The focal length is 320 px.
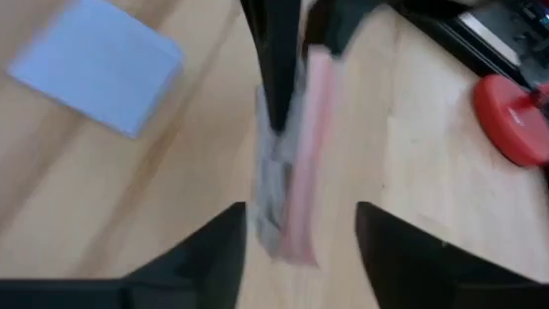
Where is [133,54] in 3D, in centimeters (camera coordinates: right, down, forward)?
(-10.0, -7.0, 22.3)

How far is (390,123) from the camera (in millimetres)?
342

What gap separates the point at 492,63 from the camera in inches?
20.39

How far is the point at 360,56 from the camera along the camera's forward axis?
1.204 ft

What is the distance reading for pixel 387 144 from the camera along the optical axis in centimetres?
32.5

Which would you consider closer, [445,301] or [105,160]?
[445,301]

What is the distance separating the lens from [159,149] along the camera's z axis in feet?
0.677

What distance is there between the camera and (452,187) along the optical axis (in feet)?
1.147

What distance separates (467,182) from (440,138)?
5.9cm

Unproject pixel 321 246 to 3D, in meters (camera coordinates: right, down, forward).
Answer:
(0.035, 0.069, 0.237)

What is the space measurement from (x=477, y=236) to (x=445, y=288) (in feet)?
1.102

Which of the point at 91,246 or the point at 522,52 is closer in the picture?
the point at 91,246

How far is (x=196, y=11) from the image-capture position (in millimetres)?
273

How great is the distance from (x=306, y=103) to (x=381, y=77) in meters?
0.283

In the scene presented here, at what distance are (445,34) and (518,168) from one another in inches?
8.63

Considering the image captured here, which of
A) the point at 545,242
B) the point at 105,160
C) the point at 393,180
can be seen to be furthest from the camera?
the point at 545,242

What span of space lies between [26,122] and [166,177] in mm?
82

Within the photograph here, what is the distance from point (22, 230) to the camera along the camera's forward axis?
154mm

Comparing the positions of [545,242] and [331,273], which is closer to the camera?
[331,273]

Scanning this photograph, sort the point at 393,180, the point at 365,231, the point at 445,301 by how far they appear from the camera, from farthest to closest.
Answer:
1. the point at 393,180
2. the point at 365,231
3. the point at 445,301

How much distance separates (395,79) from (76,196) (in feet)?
1.146

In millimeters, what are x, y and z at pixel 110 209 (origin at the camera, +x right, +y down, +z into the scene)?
(-93, 31, 178)

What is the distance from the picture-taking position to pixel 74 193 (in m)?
0.172
